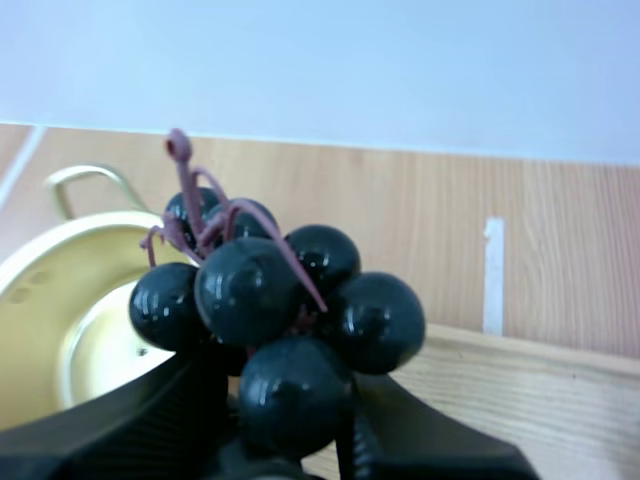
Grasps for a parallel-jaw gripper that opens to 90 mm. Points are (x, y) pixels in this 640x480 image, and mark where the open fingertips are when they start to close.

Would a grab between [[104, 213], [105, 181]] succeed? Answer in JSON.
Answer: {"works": true}

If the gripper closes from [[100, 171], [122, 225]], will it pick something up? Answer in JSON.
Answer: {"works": true}

